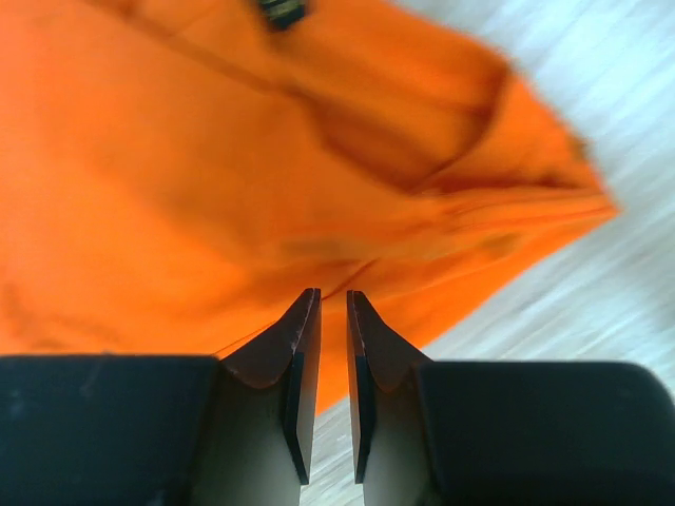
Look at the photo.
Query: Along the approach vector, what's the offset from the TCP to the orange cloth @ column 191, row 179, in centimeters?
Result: 4.9
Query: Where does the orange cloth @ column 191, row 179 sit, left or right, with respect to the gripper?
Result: left
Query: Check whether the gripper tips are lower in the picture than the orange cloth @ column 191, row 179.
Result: yes
